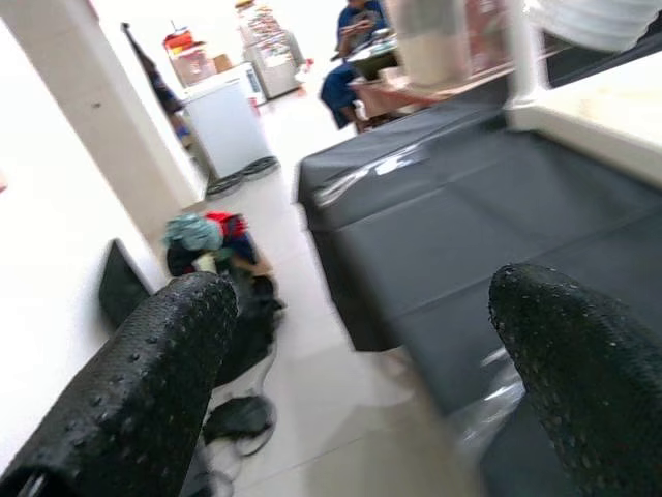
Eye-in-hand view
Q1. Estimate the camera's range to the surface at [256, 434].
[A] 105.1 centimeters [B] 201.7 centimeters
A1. A

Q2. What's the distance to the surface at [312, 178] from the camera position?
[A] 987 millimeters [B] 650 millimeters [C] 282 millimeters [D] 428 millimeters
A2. B

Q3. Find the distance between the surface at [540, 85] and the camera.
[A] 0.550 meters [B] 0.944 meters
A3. A

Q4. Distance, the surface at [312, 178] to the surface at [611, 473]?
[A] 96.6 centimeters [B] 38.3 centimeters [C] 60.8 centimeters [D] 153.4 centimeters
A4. C

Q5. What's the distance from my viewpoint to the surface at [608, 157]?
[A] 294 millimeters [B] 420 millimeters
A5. B

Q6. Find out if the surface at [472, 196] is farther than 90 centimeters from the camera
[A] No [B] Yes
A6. A

